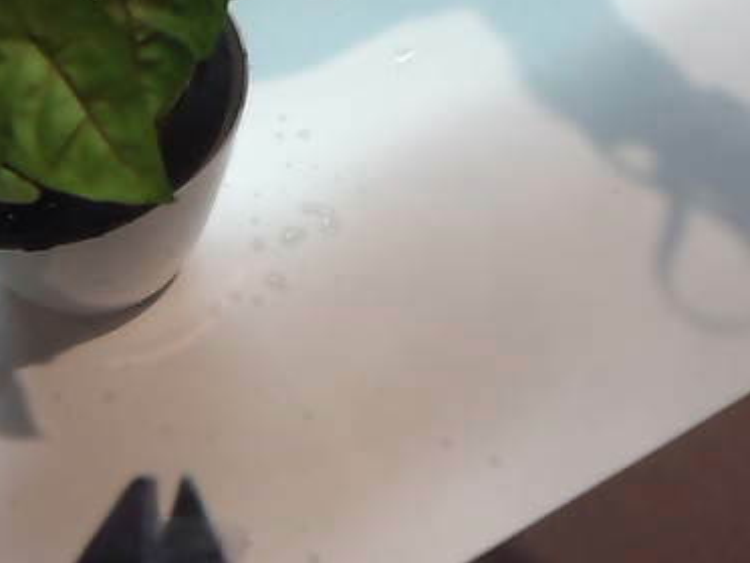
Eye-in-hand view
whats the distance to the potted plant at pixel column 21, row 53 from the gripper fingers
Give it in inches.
5.7 in

